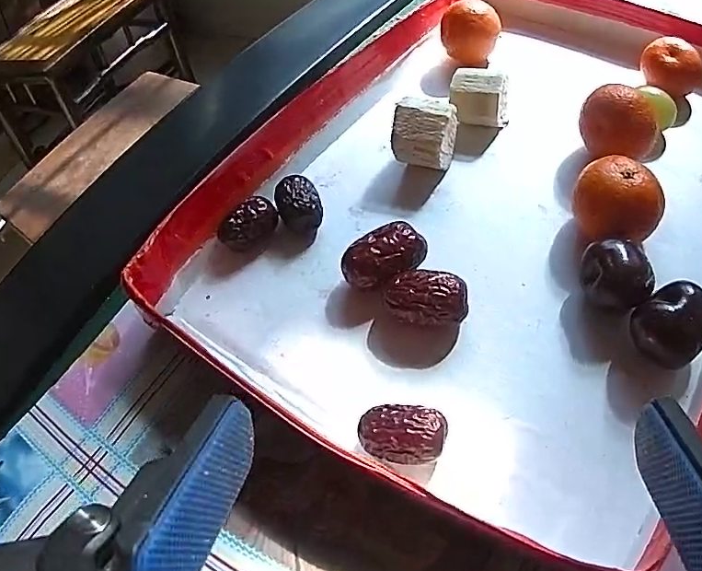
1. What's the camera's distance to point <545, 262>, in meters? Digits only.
0.212
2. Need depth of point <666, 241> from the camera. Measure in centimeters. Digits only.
20.8
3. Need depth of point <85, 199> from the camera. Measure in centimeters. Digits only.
28.1
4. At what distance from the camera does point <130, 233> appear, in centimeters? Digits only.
25.8
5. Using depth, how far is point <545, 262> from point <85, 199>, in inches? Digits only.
9.2
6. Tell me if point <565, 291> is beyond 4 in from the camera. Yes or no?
Yes
